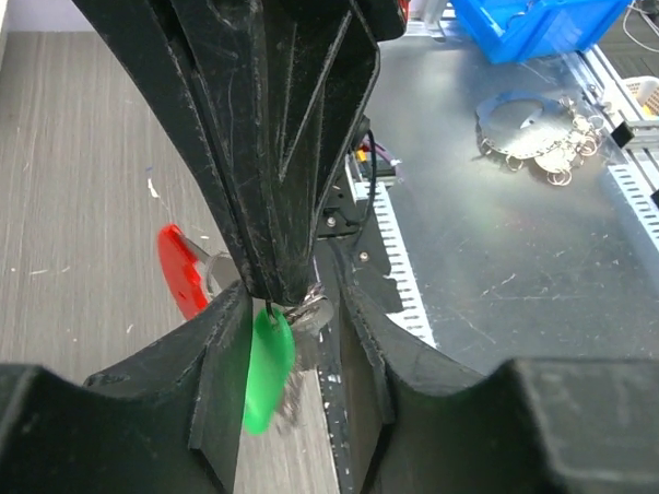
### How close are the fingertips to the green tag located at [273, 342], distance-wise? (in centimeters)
It's 1.7 centimeters.

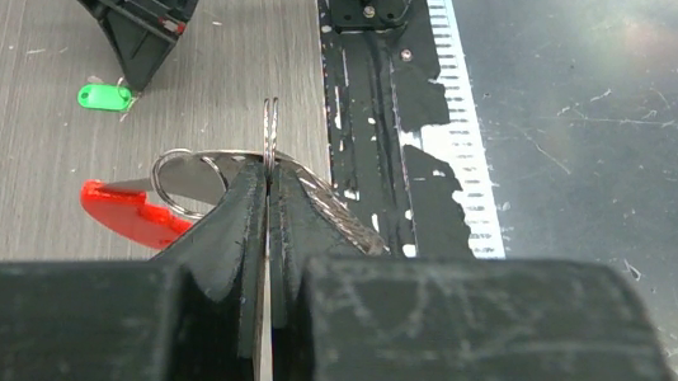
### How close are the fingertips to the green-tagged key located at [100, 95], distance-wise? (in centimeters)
It's 36.7 centimeters.

